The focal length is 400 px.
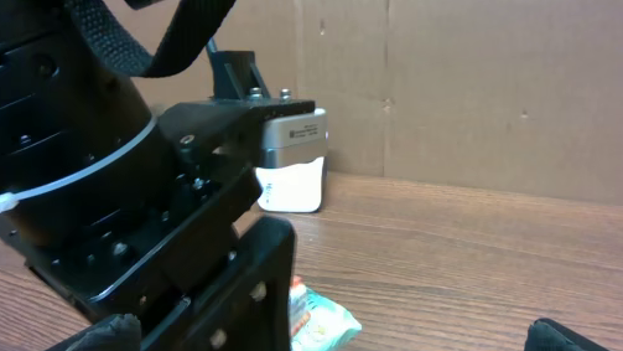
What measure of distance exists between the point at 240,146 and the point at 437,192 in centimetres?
48.3

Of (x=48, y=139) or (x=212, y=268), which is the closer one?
(x=48, y=139)

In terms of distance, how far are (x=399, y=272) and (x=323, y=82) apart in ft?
1.114

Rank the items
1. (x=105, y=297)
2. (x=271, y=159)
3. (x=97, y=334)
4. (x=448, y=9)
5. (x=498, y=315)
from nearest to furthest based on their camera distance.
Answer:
1. (x=97, y=334)
2. (x=105, y=297)
3. (x=271, y=159)
4. (x=498, y=315)
5. (x=448, y=9)

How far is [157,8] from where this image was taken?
2.373 ft

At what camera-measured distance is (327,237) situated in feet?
1.603

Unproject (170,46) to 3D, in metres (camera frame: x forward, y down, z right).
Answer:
(0.111, -0.035, -0.038)

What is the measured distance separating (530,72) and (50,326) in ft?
1.984

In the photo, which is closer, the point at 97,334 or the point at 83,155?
the point at 97,334

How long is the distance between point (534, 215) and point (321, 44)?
0.389m

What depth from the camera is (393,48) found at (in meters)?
0.573

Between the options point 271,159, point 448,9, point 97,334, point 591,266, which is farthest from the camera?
point 448,9

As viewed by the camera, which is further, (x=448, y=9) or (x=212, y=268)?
(x=448, y=9)

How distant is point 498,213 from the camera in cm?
51.8

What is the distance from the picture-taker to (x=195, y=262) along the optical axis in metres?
0.129

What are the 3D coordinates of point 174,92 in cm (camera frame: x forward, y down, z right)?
(78.0, -15.6, -25.9)

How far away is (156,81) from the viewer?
788mm

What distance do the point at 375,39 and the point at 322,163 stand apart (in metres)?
0.199

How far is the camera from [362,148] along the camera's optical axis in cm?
65.2

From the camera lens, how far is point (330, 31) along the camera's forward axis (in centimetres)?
60.3

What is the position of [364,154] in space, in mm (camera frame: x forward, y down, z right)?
(655, -34, 88)

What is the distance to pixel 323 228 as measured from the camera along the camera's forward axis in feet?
1.668

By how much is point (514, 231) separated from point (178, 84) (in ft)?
2.037
